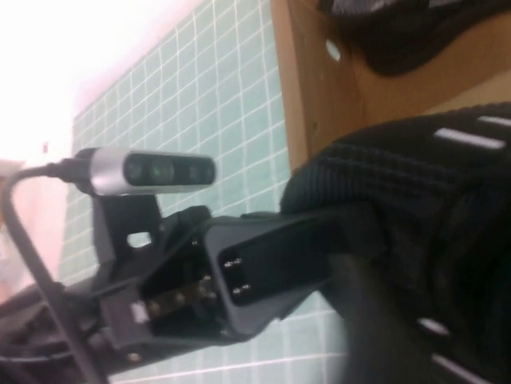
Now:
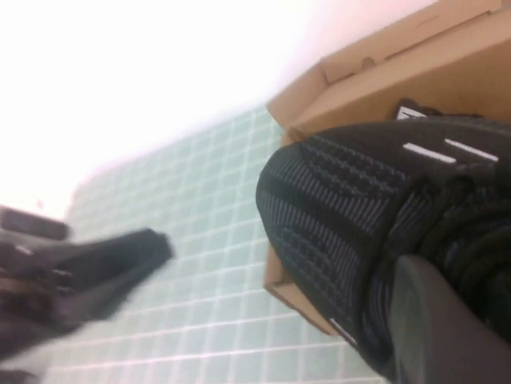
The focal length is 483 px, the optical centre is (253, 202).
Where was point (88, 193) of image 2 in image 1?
[86, 122]
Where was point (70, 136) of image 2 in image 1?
[45, 65]
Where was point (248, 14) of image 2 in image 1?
out of view
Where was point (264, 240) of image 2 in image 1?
[278, 122]
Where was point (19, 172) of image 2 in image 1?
[10, 119]
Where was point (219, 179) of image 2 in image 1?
[213, 69]
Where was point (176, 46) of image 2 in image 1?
out of view
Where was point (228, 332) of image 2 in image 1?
hidden
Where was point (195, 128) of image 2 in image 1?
[172, 17]
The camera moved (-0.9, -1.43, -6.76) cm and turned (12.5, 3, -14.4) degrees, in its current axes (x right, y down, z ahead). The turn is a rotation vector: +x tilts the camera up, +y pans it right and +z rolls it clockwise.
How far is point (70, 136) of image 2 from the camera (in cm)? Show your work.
In image 1: (45, 65)
Lens distortion: small
With the camera's turn undone = (45, 65) rotated by (-12.5, -3, 14.4) degrees = (52, 122)
Disparity in x = 52 - 70 = -18 px
Pixels from centre = 52 - 253 = -201 px
Depth = (focal length * move right - pixels from centre * move ahead) / disparity = (483 * (-0.9) - (-201) * (-6.76)) / (-18) = (-434.7 - 1358.76) / (-18) = -1793.46 / (-18) = 99.6 cm
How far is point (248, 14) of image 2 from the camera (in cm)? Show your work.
In image 1: out of view, so can't triangulate
Depth ≈ 71.0 cm
